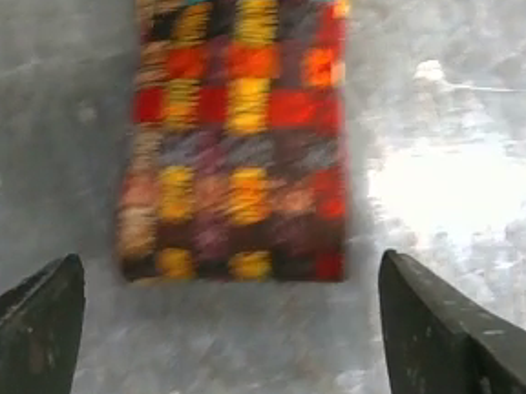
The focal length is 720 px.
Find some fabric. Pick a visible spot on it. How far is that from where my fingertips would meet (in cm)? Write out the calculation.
Where the fingertips would meet: at (230, 273), depth ≈ 14.9 cm
Fabric: at (234, 188), depth ≈ 11.6 cm
Ahead = object depth − fingertip depth = 11.6 − 14.9 = -3.3 cm
Right of the fingertips ≈ 0.1 cm
Down from the fingertips ≈ -1.8 cm
Total distance = √(ahead² + right² + down²) = √((-3.3)² + 0.1² + (-1.8)²) = 3.8 cm
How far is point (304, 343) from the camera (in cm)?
16.8
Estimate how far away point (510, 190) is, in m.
0.160
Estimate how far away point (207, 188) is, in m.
0.116
